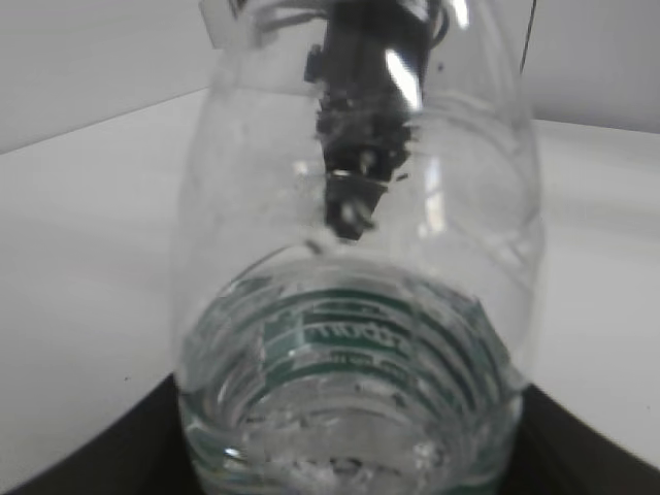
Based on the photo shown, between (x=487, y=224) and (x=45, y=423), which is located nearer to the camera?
(x=45, y=423)

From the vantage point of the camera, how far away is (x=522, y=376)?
22.3 cm

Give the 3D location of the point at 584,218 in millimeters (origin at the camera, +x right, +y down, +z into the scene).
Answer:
(182, -9, 366)

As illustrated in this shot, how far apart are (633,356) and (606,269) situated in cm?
8.0

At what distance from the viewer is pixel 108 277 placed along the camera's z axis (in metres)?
0.27

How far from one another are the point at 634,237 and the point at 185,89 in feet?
1.68

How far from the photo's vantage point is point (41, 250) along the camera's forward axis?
29.5 cm

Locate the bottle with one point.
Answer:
(355, 309)

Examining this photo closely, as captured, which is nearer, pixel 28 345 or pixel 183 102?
pixel 28 345

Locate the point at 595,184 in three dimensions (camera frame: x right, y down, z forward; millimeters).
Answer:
(221, -39, 426)

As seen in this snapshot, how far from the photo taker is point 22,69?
0.43 m

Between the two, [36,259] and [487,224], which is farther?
[487,224]

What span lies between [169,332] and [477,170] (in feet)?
0.99

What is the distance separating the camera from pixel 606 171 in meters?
0.45

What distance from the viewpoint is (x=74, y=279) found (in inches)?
10.65

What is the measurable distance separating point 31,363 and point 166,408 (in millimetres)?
161

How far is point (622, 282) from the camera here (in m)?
0.29

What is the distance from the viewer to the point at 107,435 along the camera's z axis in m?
0.08
